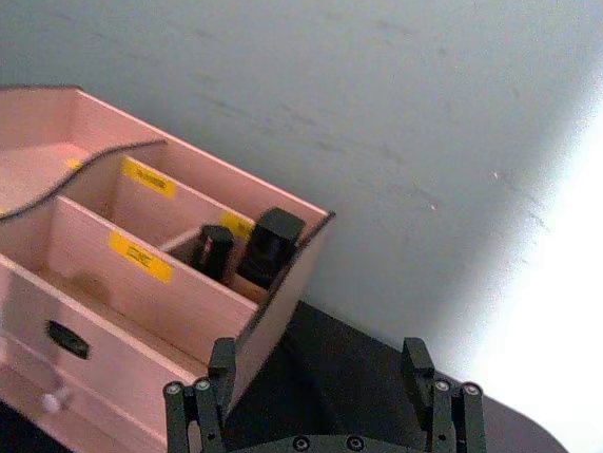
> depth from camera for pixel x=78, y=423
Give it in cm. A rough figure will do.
About 25 cm from the camera.
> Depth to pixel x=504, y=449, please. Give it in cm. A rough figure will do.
About 37 cm from the camera.
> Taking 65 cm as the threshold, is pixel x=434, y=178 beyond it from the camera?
No.
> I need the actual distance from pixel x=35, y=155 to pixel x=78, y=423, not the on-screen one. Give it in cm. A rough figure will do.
I get 23 cm.
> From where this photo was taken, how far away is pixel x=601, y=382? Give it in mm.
About 412 mm from the camera.
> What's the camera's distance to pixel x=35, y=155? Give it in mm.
I'd say 361 mm.
